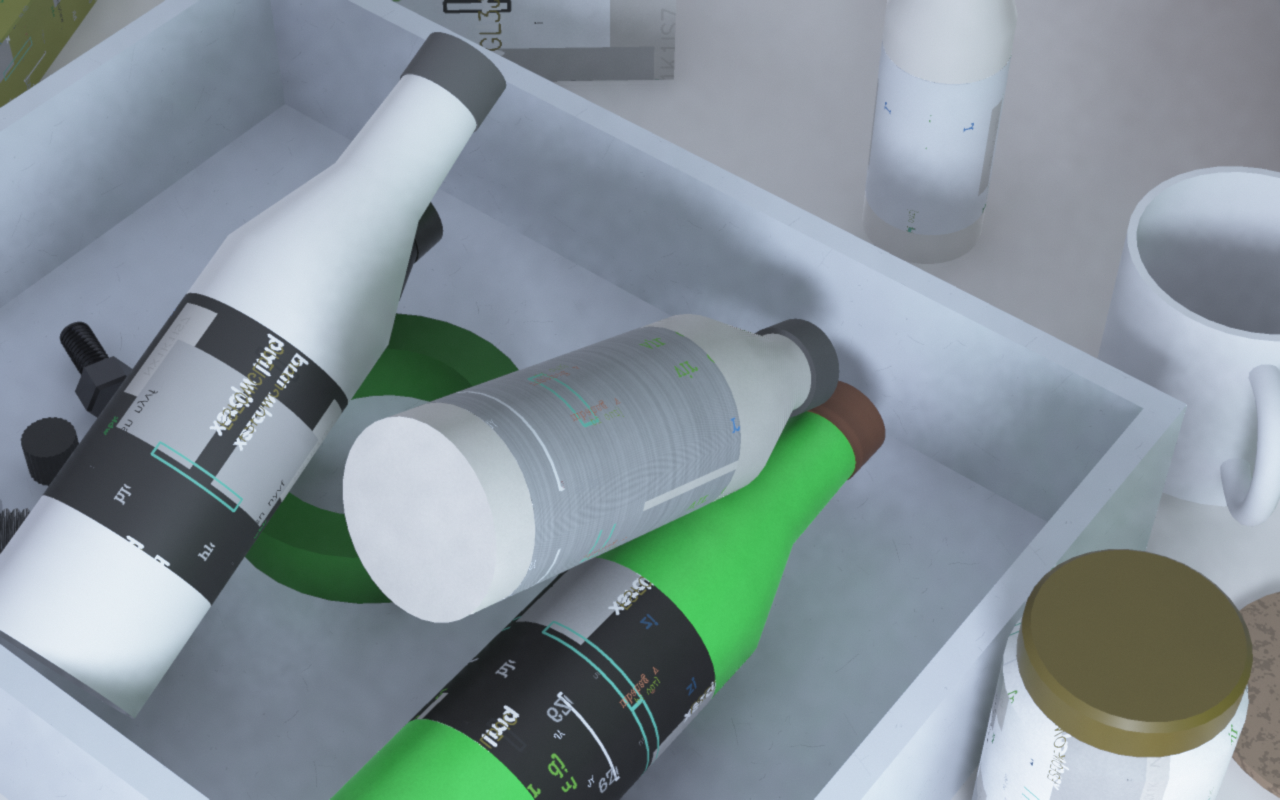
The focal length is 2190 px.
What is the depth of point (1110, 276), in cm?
83.2
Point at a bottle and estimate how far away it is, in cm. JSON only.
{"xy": [625, 640], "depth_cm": 63.8}
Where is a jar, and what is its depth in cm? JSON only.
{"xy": [1118, 685], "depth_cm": 56.0}
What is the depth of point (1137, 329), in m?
0.73
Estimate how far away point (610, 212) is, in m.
0.80
